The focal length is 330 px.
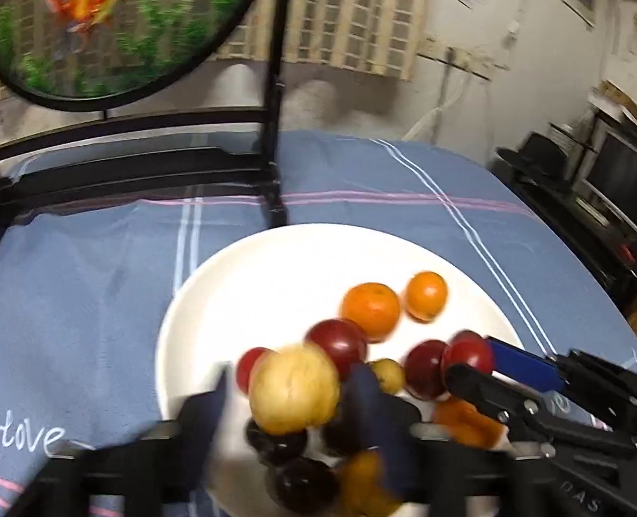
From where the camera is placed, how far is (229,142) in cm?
46.8

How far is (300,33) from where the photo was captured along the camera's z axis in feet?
2.37

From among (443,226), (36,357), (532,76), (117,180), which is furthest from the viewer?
(532,76)

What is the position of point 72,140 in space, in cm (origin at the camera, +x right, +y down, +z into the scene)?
(-24.0, -12.5, 24.5)

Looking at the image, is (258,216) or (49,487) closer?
(49,487)

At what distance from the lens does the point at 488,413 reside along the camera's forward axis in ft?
0.40

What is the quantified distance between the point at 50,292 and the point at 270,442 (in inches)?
8.77

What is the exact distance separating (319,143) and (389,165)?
11.3cm

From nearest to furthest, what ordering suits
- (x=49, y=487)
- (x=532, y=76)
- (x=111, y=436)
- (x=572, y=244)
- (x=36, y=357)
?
(x=49, y=487), (x=111, y=436), (x=36, y=357), (x=572, y=244), (x=532, y=76)

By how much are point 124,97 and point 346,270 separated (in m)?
0.26

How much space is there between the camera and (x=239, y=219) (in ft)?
1.09

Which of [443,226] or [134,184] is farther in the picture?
[443,226]

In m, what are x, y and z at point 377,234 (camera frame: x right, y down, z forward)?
(0.052, -0.021, 0.288)

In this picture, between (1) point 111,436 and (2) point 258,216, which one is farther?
(2) point 258,216

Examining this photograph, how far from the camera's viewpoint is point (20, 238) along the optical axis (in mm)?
251

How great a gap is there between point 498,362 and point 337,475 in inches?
4.29

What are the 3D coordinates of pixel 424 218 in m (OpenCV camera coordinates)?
(0.123, -0.047, 0.367)

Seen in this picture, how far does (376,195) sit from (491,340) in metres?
0.25

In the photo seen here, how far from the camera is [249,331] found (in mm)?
216

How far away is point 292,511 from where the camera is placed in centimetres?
11.7

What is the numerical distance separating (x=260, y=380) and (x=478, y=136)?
4.252ft

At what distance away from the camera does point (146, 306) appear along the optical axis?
22.0cm

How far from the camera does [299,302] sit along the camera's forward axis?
0.24 m
